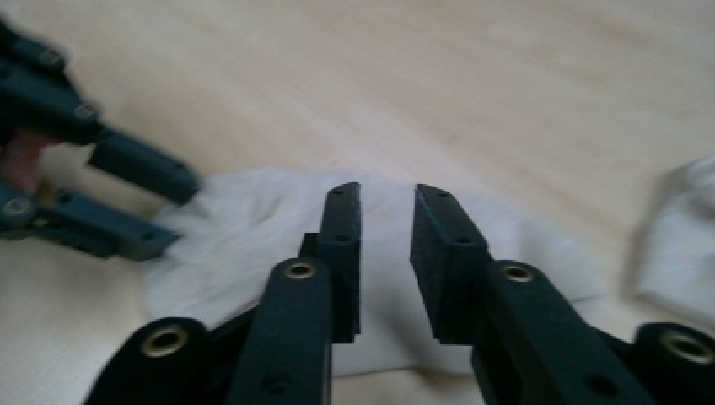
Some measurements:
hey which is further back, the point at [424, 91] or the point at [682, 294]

point at [424, 91]

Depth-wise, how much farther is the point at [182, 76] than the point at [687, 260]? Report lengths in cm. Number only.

6.3

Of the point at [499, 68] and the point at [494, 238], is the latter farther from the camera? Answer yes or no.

No.

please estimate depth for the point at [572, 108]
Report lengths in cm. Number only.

21.7

